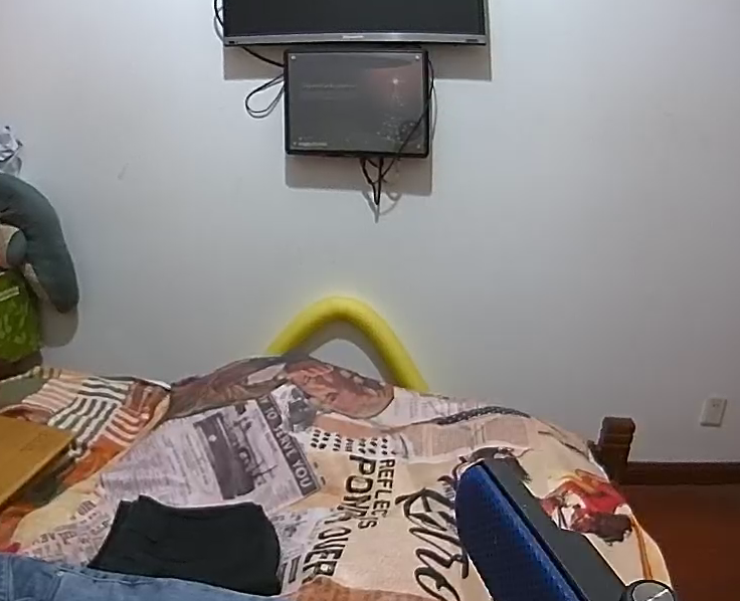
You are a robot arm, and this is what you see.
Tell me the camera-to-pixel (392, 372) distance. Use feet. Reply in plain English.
The depth of pixel (392, 372) is 6.0 feet.
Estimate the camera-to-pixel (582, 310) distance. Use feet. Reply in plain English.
The camera is separated from pixel (582, 310) by 5.9 feet.
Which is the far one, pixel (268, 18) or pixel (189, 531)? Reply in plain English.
When pixel (268, 18) and pixel (189, 531) are compared by camera distance, the farther is pixel (268, 18).
